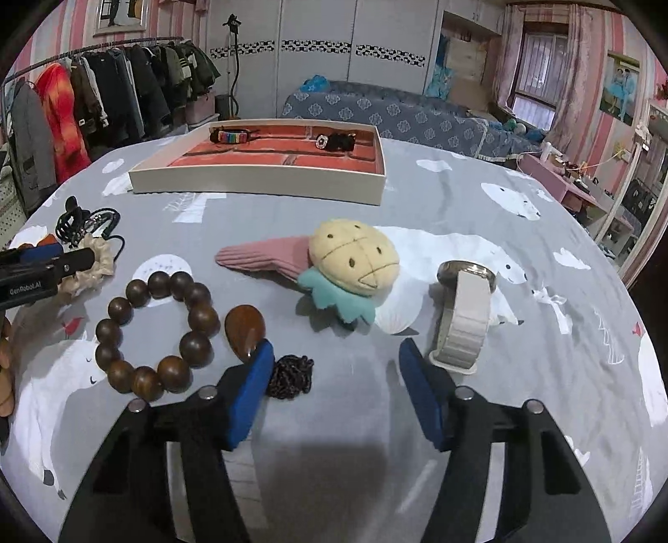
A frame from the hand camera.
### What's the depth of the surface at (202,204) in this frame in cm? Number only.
25.0

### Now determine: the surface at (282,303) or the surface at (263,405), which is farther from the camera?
surface at (282,303)

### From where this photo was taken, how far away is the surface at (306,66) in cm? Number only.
255.0

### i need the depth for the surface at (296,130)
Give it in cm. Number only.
42.5

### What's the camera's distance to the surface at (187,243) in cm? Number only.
20.2

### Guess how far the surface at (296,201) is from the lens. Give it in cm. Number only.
25.8

